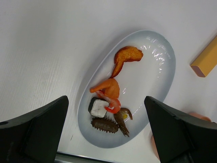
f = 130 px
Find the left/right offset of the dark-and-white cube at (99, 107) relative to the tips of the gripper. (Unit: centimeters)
Probably 2.1 cm left.

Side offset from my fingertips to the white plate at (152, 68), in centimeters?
11.8 cm right to line up with the white plate at (152, 68).

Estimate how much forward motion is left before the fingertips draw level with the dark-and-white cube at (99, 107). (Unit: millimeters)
Close to 74 mm.

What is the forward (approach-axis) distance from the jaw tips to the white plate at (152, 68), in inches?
Around 7.0 in forward.

